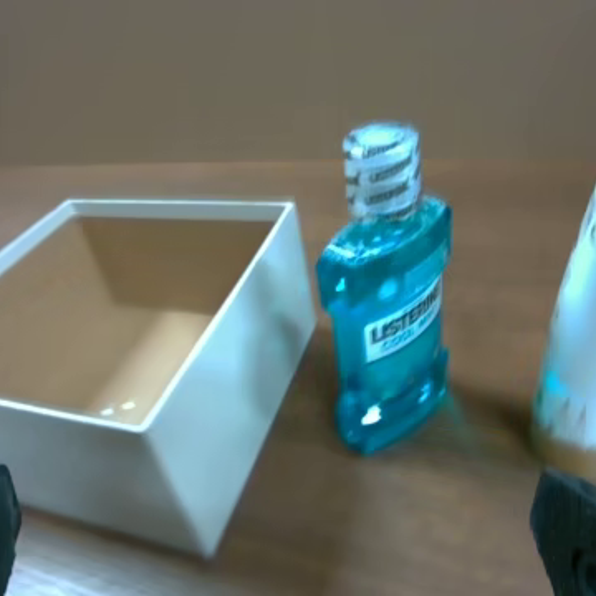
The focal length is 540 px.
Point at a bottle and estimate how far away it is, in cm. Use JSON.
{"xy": [386, 315], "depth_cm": 25.2}
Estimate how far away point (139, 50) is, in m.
0.645
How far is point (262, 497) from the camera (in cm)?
29.3
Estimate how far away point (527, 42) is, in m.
0.510
